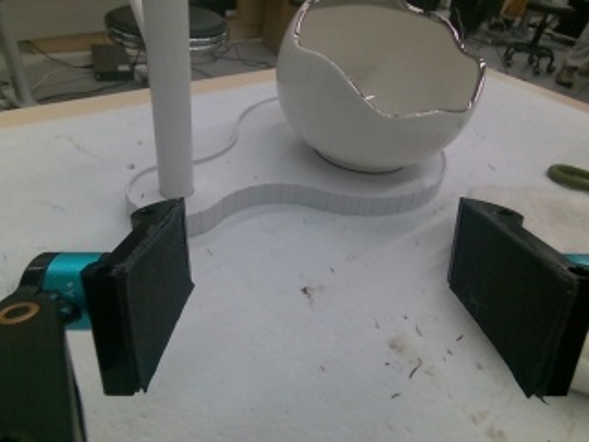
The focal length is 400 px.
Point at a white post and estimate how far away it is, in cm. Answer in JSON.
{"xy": [166, 28], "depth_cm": 17.9}
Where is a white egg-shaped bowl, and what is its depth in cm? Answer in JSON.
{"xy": [381, 78], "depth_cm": 31.9}
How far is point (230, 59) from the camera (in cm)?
233.6
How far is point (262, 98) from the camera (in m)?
0.388
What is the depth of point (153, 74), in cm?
19.3
